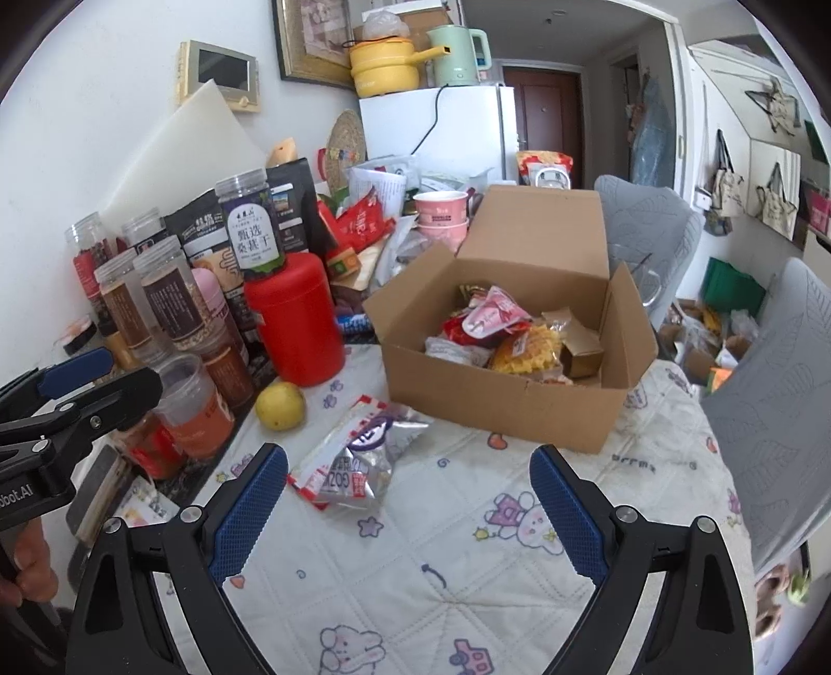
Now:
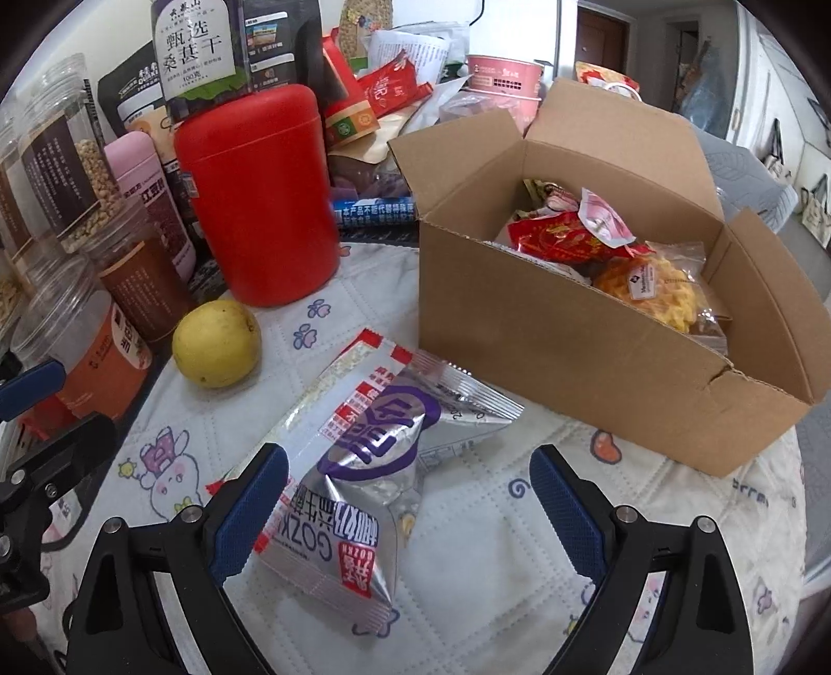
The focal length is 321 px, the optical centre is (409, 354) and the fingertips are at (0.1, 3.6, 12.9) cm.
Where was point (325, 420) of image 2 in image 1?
[344, 438]
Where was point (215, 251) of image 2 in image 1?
[272, 356]
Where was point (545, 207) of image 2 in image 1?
[467, 307]
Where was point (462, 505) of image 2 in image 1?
[413, 472]
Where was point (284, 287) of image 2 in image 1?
[315, 375]
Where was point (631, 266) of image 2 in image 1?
[516, 336]
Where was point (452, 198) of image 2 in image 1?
[399, 320]
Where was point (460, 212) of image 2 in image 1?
[407, 326]
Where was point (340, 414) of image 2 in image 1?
[351, 434]
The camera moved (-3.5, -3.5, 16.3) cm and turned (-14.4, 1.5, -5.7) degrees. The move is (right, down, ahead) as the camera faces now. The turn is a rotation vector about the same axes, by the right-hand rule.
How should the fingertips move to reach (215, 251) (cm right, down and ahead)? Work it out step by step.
In image 1: (272, 356)
Lens distortion: too large to triangulate
Depth by eye ≈ 18.7 cm
Right of the camera ≈ -13.6 cm
Down from the camera ≈ -7.3 cm
From the fingertips = (right, down, depth) - fingertips = (-13.6, -7.3, 18.7) - (0.1, 3.6, 12.9) = (-13.7, -10.9, 5.8) cm
Would the fingertips close on that exact spot? no
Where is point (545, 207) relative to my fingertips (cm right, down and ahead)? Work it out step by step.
In image 1: (467, 307)
Lens distortion: too large to triangulate
Depth by eye ≈ 22.6 cm
Right of the camera ≈ 11.2 cm
Down from the camera ≈ -12.0 cm
From the fingertips = (right, down, depth) - fingertips = (11.2, -12.0, 22.6) - (0.1, 3.6, 12.9) = (11.1, -15.6, 9.7) cm
Would the fingertips close on that exact spot? no
